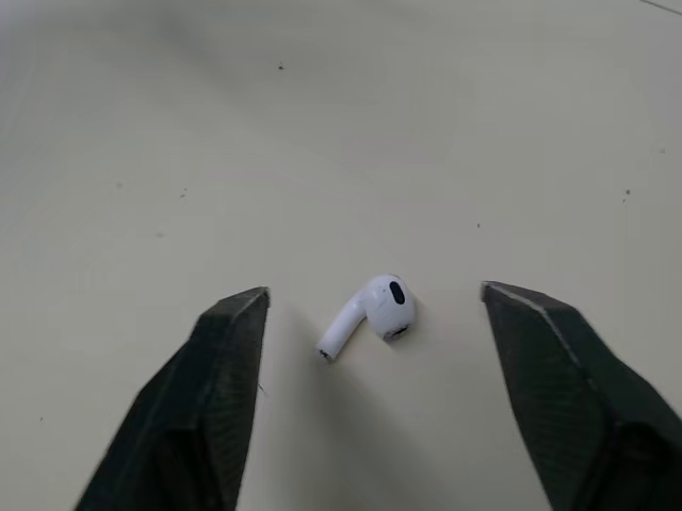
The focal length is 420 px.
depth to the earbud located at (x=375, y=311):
106 millimetres
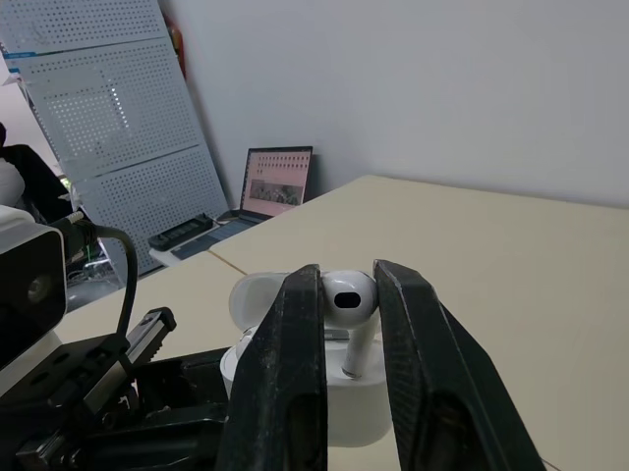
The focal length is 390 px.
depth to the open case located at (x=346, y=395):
102 millimetres
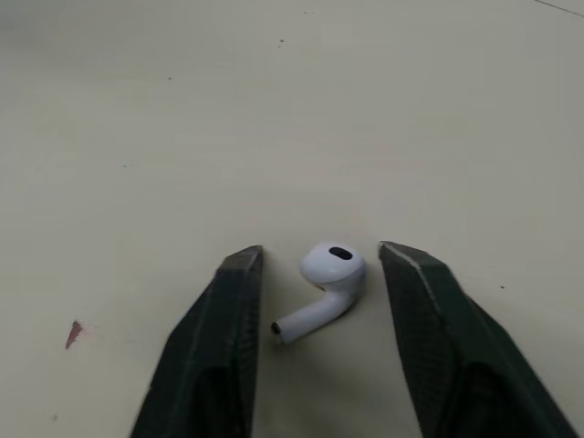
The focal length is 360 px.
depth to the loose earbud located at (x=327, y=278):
92 millimetres
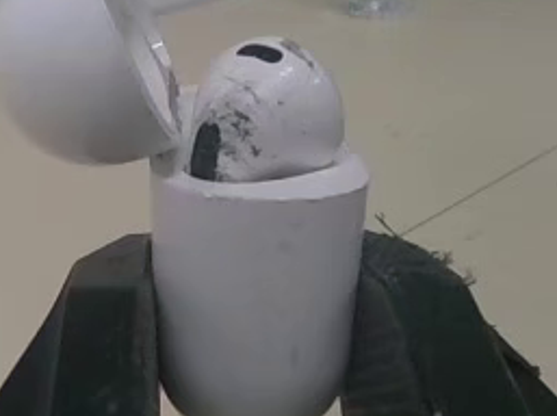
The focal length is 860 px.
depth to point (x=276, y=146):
75 millimetres
